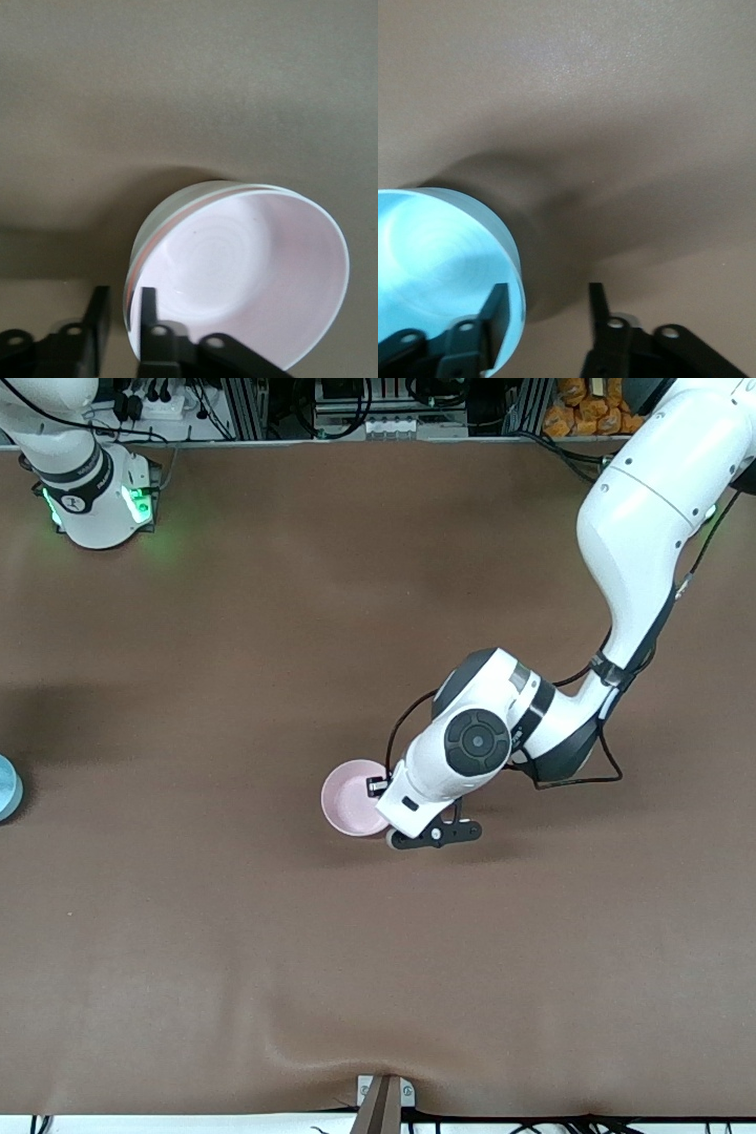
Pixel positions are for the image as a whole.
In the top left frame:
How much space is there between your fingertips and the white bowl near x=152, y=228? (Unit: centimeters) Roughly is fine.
I estimate 5 cm.
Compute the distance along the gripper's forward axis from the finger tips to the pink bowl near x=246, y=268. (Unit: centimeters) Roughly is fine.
4 cm.
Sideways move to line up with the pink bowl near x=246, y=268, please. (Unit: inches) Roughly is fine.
About 3 in right, I think.
